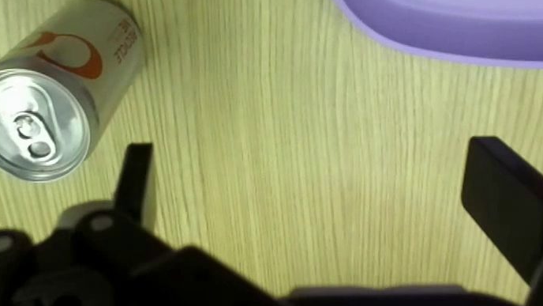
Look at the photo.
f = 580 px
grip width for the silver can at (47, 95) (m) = 0.05
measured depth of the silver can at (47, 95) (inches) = 9
